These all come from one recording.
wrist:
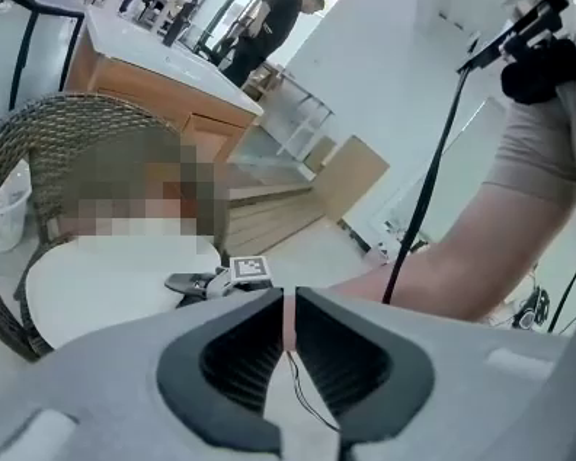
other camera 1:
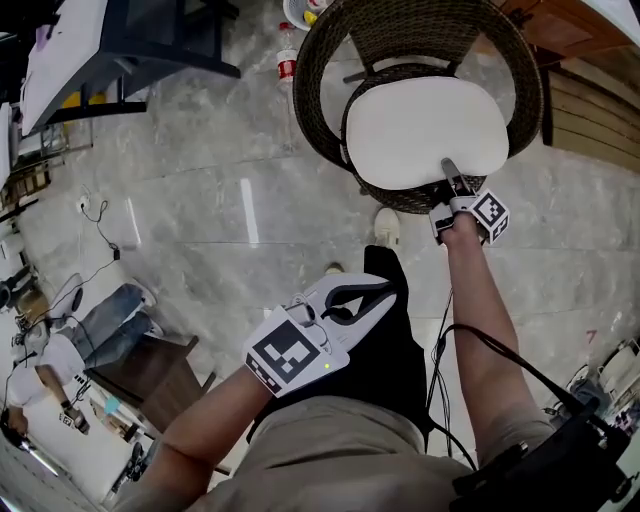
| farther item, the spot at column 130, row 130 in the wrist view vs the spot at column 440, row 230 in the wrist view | the spot at column 440, row 230 in the wrist view |
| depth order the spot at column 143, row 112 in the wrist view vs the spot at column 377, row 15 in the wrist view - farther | the spot at column 377, row 15 in the wrist view |
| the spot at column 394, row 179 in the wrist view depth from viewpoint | 2.5 m |
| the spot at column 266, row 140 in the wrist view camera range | 2.6 m |
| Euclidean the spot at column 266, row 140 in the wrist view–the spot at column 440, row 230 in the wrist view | 2.5 m |
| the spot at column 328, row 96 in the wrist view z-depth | 2.5 m |
